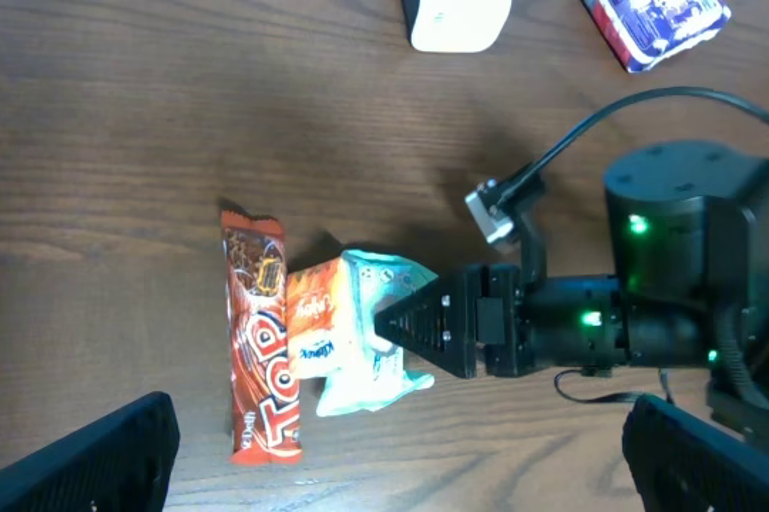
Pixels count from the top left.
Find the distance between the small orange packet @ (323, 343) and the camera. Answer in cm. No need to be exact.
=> 30cm from the camera.
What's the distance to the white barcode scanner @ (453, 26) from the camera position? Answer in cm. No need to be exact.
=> It's roughly 42cm from the lens.
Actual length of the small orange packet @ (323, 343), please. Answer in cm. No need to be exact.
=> Around 7cm long.
